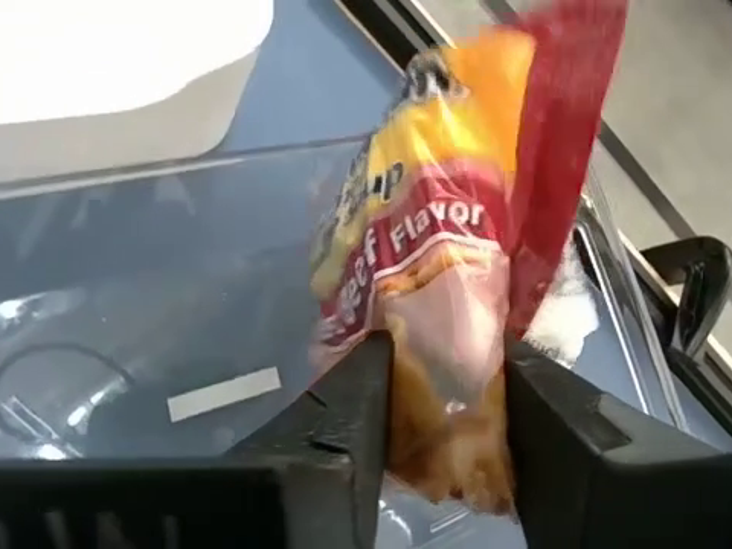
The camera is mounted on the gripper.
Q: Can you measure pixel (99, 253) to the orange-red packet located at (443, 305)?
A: approx. 169 mm
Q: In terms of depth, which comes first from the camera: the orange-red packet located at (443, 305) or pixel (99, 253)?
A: the orange-red packet located at (443, 305)
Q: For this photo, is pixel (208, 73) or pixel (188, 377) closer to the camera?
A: pixel (208, 73)
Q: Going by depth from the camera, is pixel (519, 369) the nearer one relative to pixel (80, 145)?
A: yes
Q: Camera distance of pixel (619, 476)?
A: approx. 53 mm
